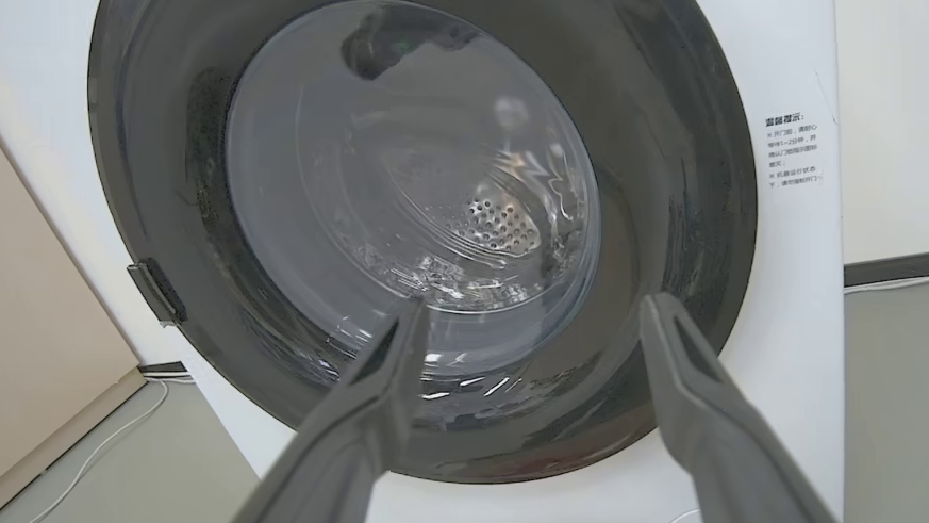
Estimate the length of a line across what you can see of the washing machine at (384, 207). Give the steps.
Physical span ≈ 59.4 cm
Endpoints: (84, 207), (839, 207)
Span in the image = 839 - 84 = 755 px
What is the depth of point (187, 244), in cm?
42.9
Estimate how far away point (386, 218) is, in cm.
43.5
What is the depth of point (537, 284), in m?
0.397
